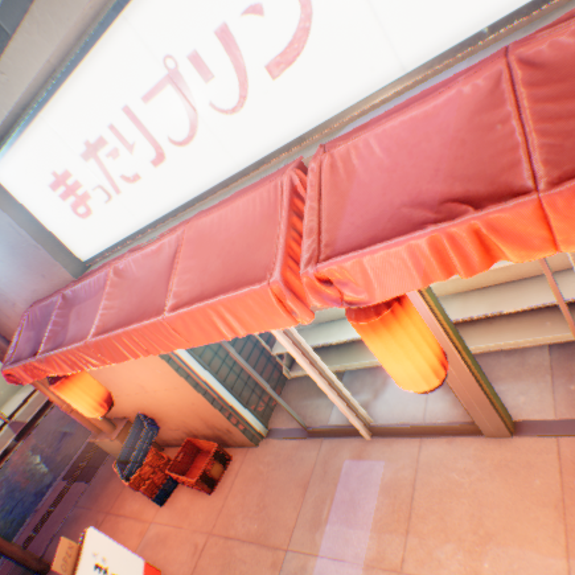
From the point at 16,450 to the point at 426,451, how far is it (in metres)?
14.4

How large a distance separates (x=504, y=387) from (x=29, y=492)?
11.9 metres

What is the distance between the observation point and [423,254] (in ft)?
6.60

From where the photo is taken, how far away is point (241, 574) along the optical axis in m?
5.45

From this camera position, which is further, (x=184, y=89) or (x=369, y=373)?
(x=369, y=373)

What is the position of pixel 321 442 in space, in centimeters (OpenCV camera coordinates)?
(51, 220, 620)

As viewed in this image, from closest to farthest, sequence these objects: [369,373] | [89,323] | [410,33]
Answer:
[410,33] < [89,323] < [369,373]

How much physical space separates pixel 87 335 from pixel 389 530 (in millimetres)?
3800

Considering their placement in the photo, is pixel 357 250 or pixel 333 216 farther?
pixel 333 216

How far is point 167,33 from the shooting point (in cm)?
297

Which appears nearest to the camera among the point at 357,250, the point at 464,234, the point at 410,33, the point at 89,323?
the point at 464,234

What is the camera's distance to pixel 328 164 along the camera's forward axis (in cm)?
265

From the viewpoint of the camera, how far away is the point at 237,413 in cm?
674

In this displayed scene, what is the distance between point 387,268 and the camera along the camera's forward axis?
2.15 m

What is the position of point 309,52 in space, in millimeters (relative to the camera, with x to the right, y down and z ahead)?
(152, -1554, 2698)

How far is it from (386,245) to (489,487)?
3565mm

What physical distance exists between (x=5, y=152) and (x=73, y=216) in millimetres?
909

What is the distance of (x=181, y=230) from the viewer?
3.70 meters

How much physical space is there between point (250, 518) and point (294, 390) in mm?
2099

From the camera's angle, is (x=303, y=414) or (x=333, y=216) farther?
(x=303, y=414)

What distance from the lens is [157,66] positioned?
3.18 metres

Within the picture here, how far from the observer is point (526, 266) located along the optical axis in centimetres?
507

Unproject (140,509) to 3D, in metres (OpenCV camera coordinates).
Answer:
(-2.53, 3.82, 7.64)
